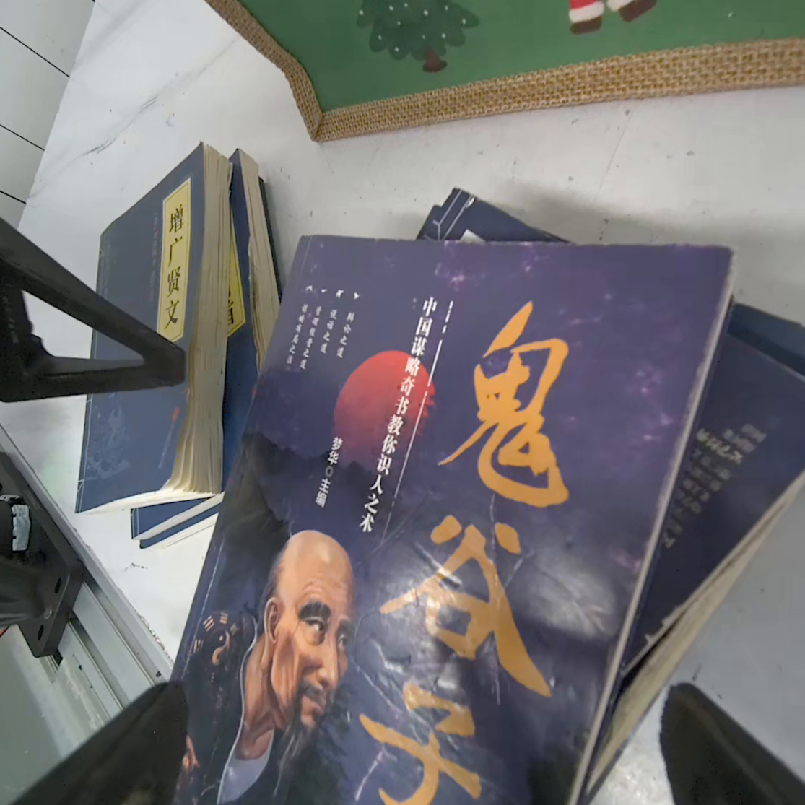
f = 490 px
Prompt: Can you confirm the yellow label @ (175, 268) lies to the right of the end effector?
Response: No.

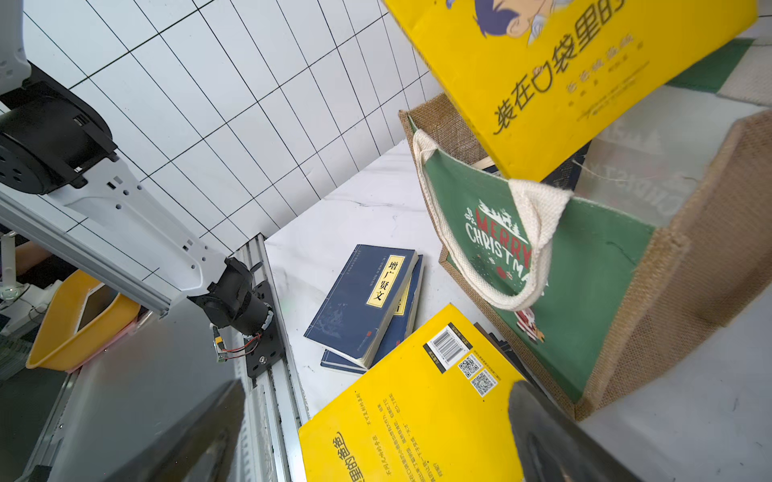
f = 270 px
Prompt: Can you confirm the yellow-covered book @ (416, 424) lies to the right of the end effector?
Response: Yes.

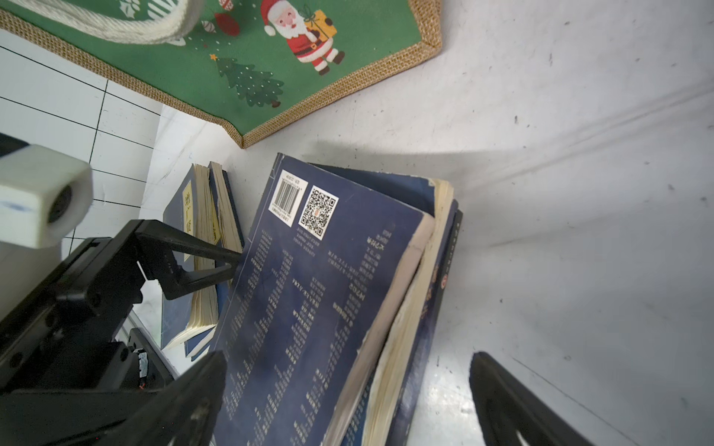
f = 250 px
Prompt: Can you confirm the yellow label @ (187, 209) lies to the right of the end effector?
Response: No.

